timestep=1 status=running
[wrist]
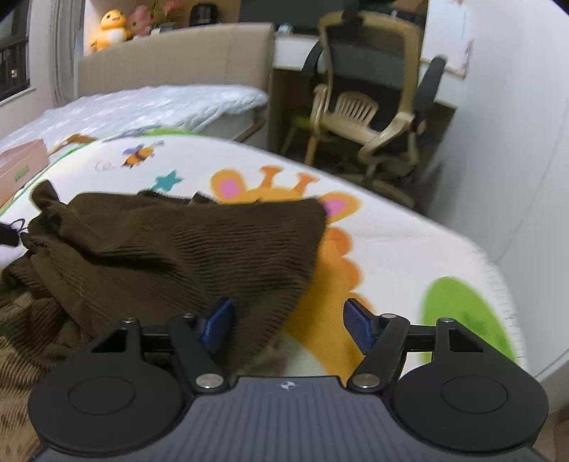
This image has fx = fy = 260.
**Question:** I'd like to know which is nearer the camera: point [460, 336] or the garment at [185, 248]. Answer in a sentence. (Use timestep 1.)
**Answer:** That would be point [460, 336].

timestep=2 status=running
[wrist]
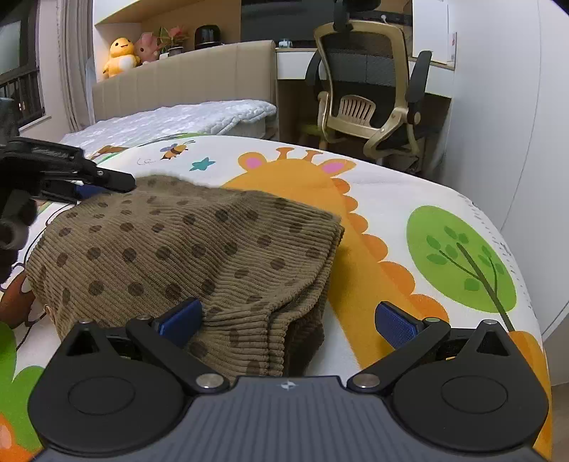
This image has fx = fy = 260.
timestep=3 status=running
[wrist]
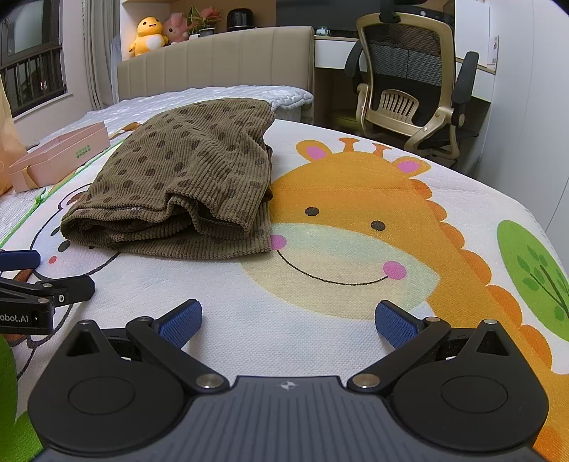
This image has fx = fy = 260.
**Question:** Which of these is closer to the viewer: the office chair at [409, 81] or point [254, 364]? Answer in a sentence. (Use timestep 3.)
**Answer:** The nearer one is point [254, 364].

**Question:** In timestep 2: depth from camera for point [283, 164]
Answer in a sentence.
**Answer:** Its depth is about 38.9 cm.

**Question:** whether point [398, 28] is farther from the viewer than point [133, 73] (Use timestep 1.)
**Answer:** no

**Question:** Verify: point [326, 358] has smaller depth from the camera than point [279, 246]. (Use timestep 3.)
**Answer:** yes

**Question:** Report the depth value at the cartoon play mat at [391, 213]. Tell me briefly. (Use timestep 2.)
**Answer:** Roughly 28.6 cm from the viewpoint.

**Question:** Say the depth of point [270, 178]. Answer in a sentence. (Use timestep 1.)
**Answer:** Its depth is about 33.1 cm.

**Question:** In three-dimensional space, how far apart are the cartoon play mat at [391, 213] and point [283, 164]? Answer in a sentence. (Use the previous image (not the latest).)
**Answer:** It comes to 18.2 cm.

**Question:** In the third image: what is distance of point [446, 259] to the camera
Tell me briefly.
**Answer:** 19.0 cm or so.

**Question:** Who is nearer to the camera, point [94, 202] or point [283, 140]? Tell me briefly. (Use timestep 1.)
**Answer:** point [94, 202]

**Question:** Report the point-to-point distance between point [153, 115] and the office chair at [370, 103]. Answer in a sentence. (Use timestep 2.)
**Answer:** I get 104.2 cm.

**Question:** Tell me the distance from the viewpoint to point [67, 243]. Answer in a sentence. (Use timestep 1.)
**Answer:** Point [67, 243] sits about 15.8 cm away.

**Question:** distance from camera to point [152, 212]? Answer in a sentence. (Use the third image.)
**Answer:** I'd say 19.1 cm.

